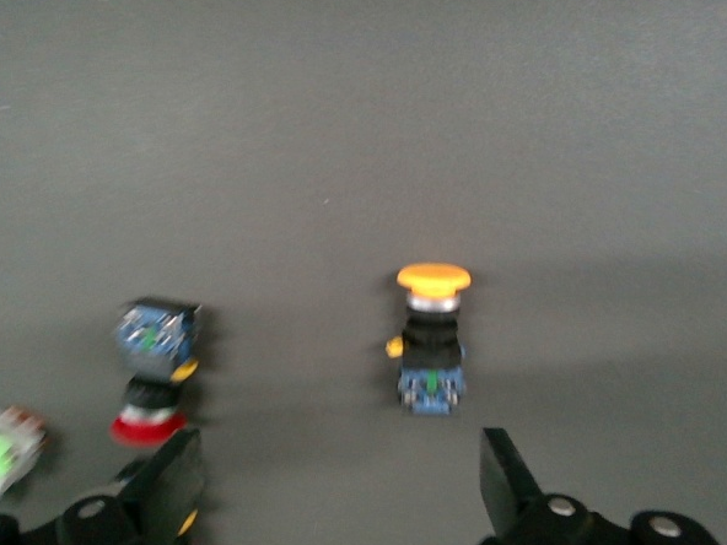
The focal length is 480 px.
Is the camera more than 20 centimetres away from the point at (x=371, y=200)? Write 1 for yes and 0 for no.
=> 1
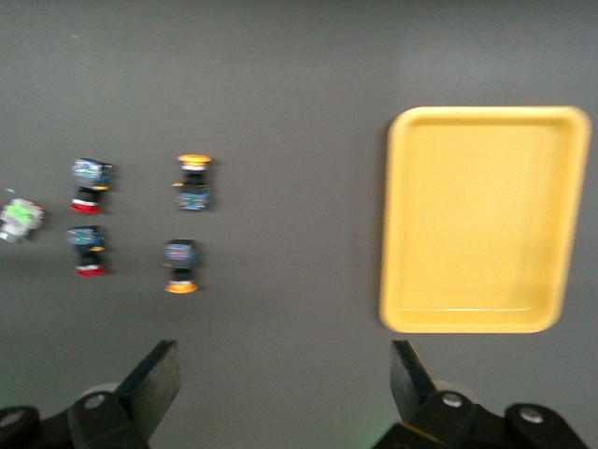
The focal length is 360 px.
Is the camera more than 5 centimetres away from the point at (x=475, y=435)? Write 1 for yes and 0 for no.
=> 1
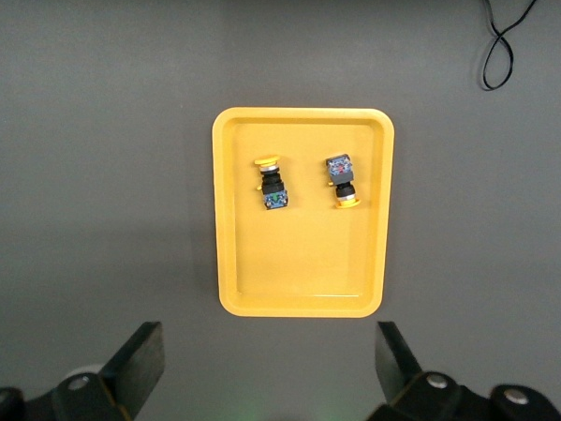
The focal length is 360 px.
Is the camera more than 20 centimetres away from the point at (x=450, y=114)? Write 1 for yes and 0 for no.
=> 1
